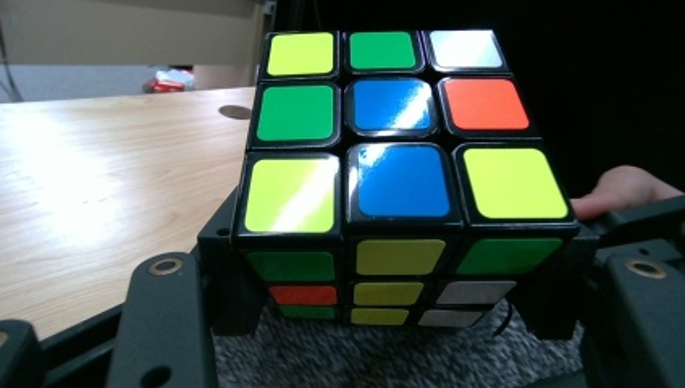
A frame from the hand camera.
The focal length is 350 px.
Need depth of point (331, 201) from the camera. about 6.8 centimetres
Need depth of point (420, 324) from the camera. about 10.8 centimetres
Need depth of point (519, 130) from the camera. about 7.4 centimetres
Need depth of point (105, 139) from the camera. about 34.3 centimetres
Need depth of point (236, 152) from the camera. about 38.3 centimetres
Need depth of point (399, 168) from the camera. about 7.0 centimetres
